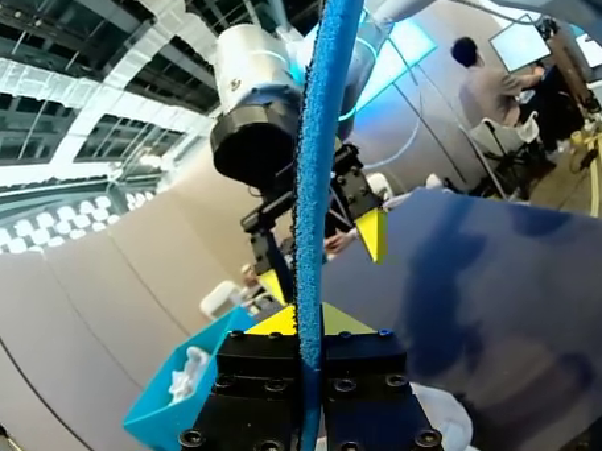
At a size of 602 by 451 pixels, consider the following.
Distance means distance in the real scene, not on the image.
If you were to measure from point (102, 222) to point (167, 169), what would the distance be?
2.42 m

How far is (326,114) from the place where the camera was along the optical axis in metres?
0.06

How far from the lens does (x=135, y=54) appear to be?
129.71 inches

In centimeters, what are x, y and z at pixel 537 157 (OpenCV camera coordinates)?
(178.8, -46.2, 150.0)

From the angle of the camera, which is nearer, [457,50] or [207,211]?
[457,50]

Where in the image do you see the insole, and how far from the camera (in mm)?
(322,125), 60 mm

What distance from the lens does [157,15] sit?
9.433 ft

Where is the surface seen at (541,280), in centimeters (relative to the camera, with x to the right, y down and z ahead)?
(31.2, 8.2, 26.0)

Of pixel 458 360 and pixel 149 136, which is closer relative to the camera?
pixel 458 360

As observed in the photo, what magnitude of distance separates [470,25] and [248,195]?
2556mm

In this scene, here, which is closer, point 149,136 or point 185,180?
point 185,180

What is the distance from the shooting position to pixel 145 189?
6.61m

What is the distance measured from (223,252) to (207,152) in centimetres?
97.7

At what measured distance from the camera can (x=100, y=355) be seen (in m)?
1.38

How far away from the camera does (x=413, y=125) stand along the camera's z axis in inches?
74.83

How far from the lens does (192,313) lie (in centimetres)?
235.1

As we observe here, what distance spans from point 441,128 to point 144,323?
2.81 metres

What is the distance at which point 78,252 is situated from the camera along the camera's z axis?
5.464ft
